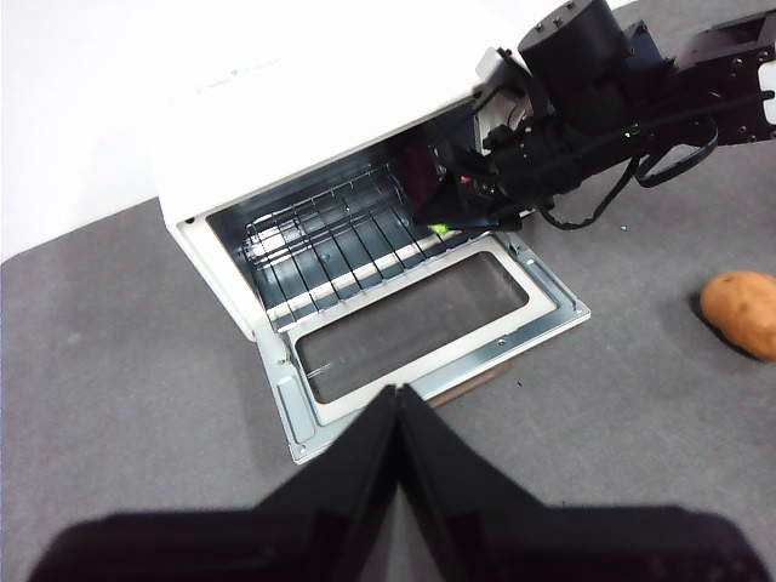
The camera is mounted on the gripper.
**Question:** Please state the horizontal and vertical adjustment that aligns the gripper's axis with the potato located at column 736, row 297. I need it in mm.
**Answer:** 285 mm right; 98 mm down.

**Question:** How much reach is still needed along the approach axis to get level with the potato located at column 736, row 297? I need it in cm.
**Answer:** Approximately 33 cm.

